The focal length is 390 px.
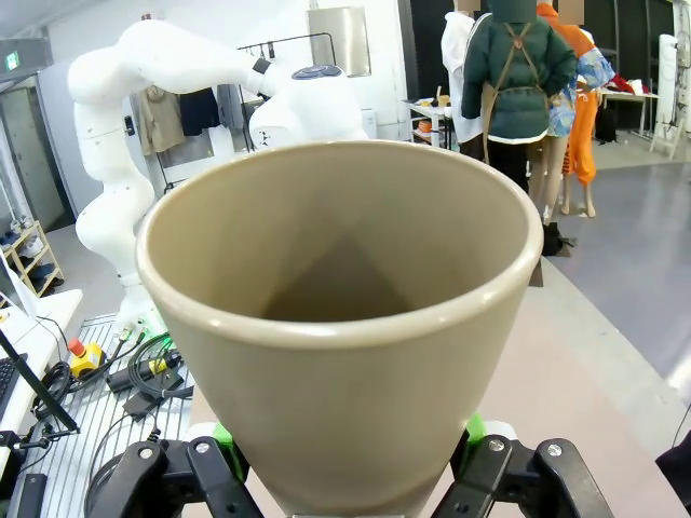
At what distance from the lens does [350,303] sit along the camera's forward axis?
0.449 feet

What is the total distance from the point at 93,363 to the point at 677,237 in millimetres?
3402

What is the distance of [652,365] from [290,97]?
1.86m

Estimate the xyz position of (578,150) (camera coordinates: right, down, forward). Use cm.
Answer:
(161.8, -86.8, 232.5)

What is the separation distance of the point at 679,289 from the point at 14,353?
2840 mm

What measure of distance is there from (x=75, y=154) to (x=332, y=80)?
3.81 metres

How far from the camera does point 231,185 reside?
0.10m

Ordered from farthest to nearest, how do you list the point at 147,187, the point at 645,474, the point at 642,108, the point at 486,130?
the point at 642,108 → the point at 486,130 → the point at 147,187 → the point at 645,474

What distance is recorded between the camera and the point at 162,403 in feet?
2.41

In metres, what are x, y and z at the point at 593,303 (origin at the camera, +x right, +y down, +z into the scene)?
(1.305, 0.159, 1.795)

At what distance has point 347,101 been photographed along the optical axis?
0.48m

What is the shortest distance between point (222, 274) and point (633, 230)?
3087 mm

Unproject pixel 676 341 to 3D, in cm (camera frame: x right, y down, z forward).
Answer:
(165.1, 34.0, 144.4)

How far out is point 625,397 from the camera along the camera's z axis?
1.29 meters

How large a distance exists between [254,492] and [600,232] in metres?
2.76

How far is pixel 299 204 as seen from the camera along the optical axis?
0.12m

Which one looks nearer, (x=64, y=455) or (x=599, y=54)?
(x=64, y=455)

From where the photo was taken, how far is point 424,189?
110 mm

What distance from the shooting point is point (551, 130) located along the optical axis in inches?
73.52

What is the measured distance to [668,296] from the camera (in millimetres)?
1713

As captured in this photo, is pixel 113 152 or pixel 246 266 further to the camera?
pixel 113 152

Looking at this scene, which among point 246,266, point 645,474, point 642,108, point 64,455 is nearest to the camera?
point 246,266

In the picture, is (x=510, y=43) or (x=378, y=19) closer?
(x=510, y=43)
